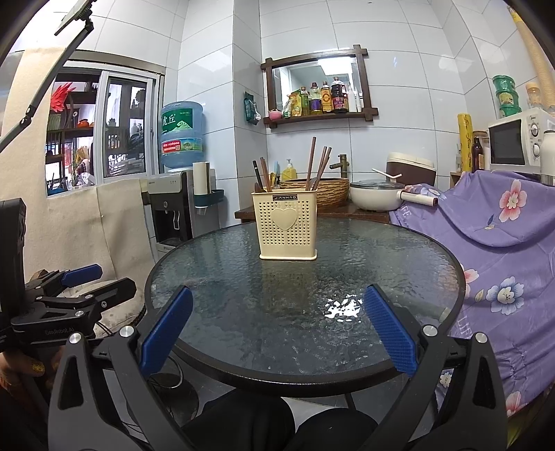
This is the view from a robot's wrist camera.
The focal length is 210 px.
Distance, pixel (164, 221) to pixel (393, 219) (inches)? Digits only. 47.8
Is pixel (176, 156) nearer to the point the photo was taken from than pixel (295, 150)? Yes.
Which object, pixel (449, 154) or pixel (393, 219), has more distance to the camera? pixel (449, 154)
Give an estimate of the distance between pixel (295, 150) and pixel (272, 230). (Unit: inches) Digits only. 42.4
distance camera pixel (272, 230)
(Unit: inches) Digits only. 18.8
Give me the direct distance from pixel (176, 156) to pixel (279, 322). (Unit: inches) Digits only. 42.5
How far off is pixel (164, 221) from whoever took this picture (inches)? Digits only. 44.9
